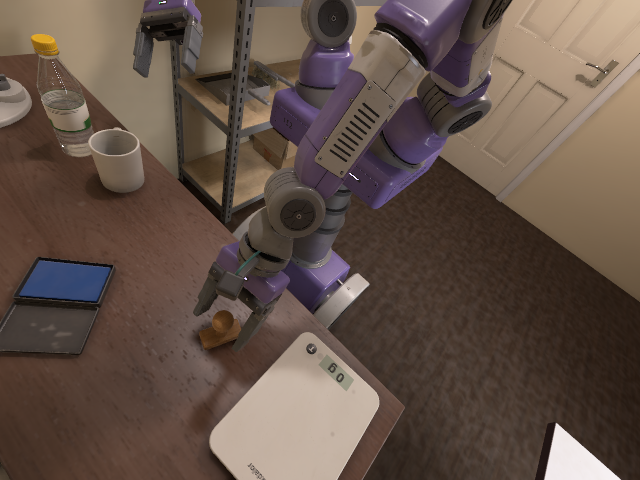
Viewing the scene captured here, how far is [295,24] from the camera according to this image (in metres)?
1.628

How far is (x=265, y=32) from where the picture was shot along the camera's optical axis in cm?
152.2

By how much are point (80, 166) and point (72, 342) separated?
14.80 inches

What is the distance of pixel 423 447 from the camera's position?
49.79 inches

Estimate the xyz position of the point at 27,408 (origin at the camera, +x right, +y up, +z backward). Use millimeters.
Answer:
(-367, -211, -394)

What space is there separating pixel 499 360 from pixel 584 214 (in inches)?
56.62

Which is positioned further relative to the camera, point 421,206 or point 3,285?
point 421,206

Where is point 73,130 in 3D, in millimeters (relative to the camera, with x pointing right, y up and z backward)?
(-472, 210, -601)

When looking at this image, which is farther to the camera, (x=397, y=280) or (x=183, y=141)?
(x=397, y=280)

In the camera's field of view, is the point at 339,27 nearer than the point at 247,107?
Yes

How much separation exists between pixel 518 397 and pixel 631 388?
0.838 metres

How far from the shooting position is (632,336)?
6.743 ft

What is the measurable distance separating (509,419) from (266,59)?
2123 mm

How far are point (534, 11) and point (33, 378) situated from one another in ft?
9.244

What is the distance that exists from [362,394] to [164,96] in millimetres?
1424

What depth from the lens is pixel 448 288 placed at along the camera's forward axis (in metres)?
1.837

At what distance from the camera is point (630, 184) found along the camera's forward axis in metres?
2.048

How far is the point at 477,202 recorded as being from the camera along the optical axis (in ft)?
8.195

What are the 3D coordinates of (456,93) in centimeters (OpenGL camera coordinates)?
(22.6, 24.2, -51.9)

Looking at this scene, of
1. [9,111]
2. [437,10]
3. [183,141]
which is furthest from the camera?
[183,141]

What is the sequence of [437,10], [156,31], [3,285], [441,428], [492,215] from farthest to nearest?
[492,215] → [441,428] → [156,31] → [3,285] → [437,10]

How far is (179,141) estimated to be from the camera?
5.062ft

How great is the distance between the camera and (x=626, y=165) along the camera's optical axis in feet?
6.618
